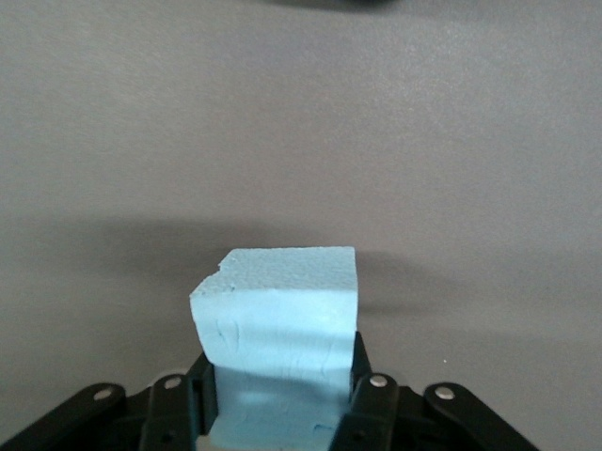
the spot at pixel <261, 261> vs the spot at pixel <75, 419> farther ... the spot at pixel <261, 261>
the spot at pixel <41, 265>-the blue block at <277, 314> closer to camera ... the blue block at <277, 314>
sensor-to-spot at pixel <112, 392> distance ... 11.0 centimetres
